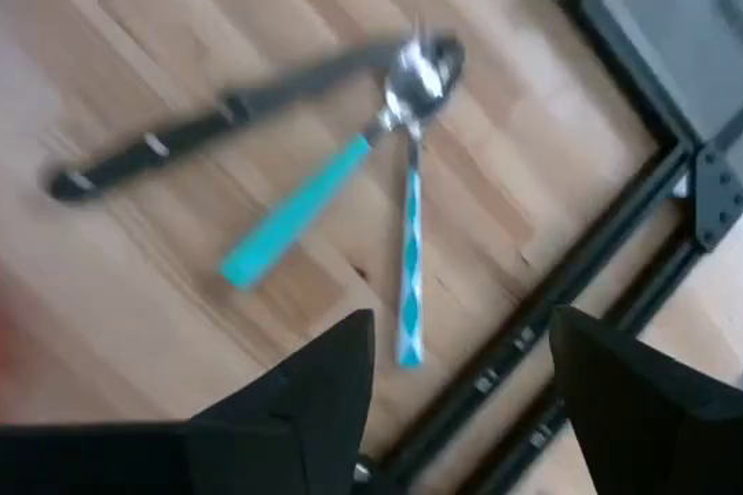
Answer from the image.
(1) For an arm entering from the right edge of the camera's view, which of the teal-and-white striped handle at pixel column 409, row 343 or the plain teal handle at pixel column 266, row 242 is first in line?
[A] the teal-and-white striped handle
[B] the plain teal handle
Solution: [A] the teal-and-white striped handle
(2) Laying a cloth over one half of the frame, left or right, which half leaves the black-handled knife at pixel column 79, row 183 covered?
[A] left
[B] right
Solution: [A] left
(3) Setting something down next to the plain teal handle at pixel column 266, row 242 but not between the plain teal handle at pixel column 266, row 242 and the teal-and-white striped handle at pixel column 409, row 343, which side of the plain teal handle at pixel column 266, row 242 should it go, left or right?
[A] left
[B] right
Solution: [A] left
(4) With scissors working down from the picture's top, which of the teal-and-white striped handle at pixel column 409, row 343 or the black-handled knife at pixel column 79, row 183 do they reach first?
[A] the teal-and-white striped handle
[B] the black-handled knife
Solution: [B] the black-handled knife
